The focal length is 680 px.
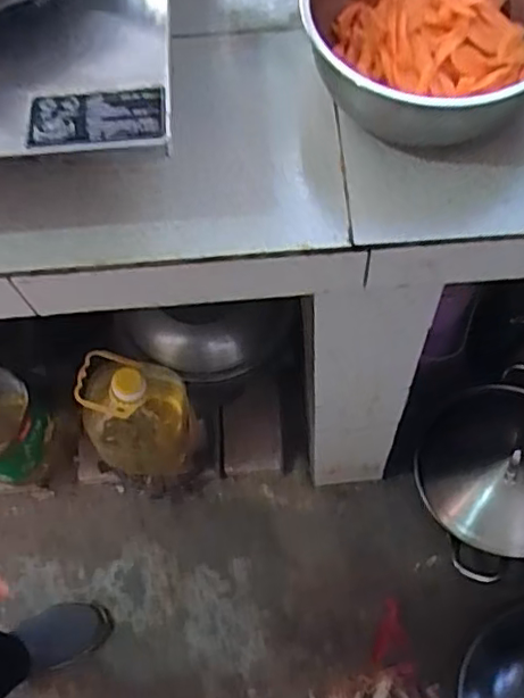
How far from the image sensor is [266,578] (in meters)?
1.19

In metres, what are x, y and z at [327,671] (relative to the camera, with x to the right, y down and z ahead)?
(0.112, 0.552, 1.103)

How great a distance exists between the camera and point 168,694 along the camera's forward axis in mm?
1105

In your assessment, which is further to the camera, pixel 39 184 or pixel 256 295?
pixel 256 295

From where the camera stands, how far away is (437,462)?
117.8 centimetres

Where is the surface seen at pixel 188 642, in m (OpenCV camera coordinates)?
(-0.131, 0.519, 1.156)

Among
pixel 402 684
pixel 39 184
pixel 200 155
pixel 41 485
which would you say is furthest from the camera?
pixel 41 485

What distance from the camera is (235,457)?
4.079ft

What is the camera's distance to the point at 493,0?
0.60 m

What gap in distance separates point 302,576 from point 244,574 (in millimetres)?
106

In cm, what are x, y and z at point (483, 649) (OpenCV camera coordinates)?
(35.5, 48.1, 101.9)

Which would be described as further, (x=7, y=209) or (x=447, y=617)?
(x=447, y=617)

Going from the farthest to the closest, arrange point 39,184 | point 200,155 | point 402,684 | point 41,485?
point 41,485, point 402,684, point 200,155, point 39,184

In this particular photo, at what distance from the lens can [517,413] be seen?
1102mm

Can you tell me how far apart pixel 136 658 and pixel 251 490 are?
354mm

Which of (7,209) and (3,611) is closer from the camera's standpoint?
(7,209)

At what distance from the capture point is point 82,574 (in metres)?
1.20

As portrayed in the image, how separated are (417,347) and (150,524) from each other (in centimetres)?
66.8

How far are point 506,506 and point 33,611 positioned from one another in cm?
82.6

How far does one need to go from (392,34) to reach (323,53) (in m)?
0.07

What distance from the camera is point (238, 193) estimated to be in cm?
58.8

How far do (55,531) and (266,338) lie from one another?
53.0cm

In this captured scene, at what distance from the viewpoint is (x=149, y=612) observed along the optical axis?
3.853 ft
